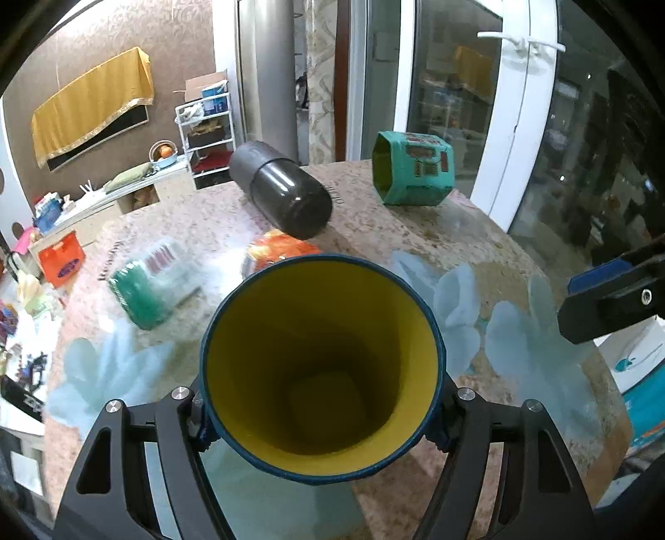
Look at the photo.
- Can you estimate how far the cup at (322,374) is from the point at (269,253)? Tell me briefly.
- Around 3.6 inches, point to point.
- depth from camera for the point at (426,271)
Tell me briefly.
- I'd say 10.0 inches.
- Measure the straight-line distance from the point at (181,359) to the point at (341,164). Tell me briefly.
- About 16.0 inches.
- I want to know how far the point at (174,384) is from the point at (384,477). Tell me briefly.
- They're about 6.8 inches apart.
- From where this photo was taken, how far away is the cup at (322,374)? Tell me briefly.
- 5.8 inches.
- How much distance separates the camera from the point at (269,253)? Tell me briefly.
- Its depth is about 7.1 inches.
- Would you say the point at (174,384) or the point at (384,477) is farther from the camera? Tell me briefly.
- The point at (174,384), it's more distant.
